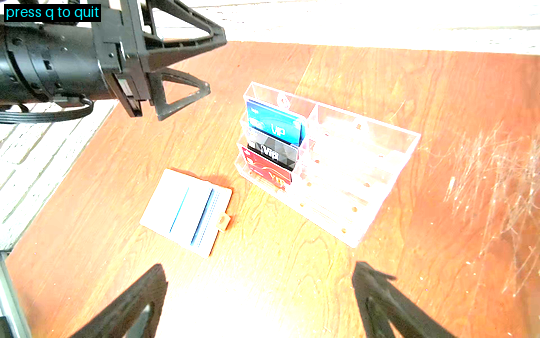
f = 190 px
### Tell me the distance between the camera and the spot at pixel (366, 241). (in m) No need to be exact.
0.23 m

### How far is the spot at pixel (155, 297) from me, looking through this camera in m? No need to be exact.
0.08 m

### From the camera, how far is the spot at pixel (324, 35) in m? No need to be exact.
0.37 m

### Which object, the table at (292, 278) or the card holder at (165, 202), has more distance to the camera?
the card holder

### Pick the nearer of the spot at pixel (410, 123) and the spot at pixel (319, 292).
the spot at pixel (319, 292)

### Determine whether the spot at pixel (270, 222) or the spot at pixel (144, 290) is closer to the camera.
the spot at pixel (144, 290)

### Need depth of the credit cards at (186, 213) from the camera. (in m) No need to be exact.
0.31 m

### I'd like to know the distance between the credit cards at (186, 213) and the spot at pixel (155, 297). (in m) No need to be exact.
0.24 m

